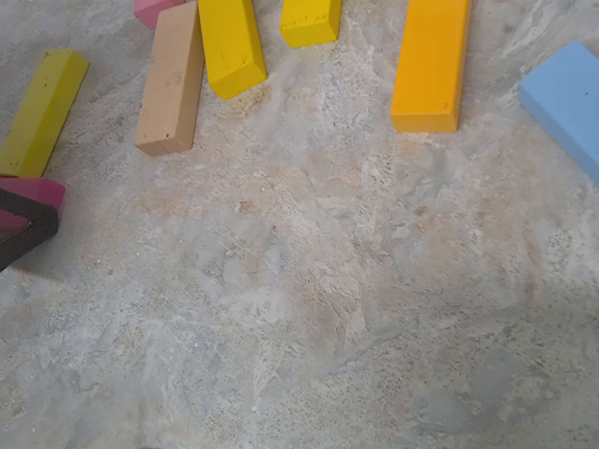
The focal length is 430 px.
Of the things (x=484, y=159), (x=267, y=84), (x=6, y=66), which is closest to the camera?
(x=484, y=159)

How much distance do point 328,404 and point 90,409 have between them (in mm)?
132

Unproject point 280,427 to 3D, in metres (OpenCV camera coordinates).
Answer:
(-0.006, 0.081, 0.193)

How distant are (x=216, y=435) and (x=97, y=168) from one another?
7.01 inches

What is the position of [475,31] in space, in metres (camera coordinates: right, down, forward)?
(0.088, -0.089, 0.203)

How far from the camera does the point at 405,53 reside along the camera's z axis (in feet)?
0.66

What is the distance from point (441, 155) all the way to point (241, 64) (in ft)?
0.40

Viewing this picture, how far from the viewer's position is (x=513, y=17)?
0.642ft

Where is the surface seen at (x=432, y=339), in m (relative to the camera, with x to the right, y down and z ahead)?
(0.055, 0.044, 0.172)

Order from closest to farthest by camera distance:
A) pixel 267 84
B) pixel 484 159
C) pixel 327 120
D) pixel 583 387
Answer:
1. pixel 583 387
2. pixel 484 159
3. pixel 327 120
4. pixel 267 84

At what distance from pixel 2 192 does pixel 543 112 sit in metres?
0.28

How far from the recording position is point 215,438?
0.21 meters

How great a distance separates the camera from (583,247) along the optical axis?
0.504ft

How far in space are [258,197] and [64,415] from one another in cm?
14.4

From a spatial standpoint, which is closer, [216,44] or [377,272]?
[377,272]

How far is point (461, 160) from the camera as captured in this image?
188 millimetres

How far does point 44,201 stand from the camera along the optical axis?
30.0 cm

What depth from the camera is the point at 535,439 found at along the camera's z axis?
14.4cm

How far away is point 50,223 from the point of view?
29.5 cm

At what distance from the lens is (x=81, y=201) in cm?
29.8

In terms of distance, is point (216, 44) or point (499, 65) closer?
point (499, 65)

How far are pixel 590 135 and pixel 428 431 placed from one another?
0.12m

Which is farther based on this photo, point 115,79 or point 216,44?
point 115,79
